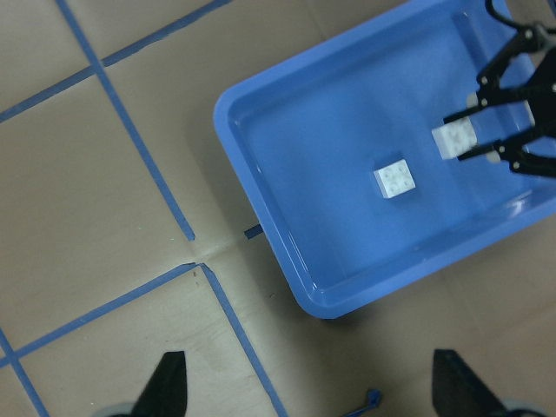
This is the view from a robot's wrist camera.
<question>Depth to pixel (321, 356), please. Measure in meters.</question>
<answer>roughly 0.460 m</answer>
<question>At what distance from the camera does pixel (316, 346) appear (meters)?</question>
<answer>roughly 0.460 m</answer>
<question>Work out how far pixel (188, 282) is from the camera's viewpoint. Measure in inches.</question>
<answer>roughly 17.8 in</answer>
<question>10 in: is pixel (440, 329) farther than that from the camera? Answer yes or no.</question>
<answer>yes</answer>
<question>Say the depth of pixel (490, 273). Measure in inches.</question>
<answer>roughly 18.2 in</answer>
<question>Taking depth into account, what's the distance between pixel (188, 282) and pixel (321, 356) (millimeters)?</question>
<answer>roughly 173 mm</answer>
